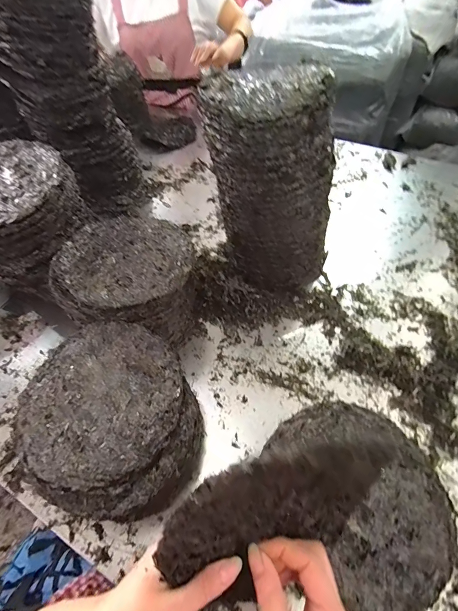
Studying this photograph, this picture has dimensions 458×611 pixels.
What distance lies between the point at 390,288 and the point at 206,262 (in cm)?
38.1

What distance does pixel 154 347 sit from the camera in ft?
1.33

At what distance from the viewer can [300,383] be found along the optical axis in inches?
19.58

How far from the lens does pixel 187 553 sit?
0.21 meters

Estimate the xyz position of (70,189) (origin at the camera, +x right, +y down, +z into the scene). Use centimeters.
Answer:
(-25.2, -18.5, 48.2)

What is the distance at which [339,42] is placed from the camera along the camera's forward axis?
1267 millimetres

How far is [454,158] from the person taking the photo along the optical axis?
1306 mm

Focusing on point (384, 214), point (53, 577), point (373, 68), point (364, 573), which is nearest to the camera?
point (364, 573)

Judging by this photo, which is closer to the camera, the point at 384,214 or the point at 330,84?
the point at 330,84

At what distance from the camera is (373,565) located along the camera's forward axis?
12.38 inches

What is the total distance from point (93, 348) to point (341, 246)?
553mm

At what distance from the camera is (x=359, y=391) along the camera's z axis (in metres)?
0.49

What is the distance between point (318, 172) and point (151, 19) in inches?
37.44

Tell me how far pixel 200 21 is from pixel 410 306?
3.745 feet

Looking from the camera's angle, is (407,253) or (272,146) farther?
(407,253)

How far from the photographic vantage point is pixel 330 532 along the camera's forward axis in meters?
0.28

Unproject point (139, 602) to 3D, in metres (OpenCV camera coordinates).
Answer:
(-0.063, 0.210, 0.214)

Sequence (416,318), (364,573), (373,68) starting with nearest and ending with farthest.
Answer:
(364,573) → (416,318) → (373,68)

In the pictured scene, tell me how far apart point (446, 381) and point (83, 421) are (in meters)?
0.54

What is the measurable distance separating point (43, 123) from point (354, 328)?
30.58 inches

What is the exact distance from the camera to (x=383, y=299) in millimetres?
595

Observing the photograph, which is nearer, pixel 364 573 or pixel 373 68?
pixel 364 573

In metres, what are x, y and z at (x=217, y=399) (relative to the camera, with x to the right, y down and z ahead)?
(-0.019, 0.151, 0.485)
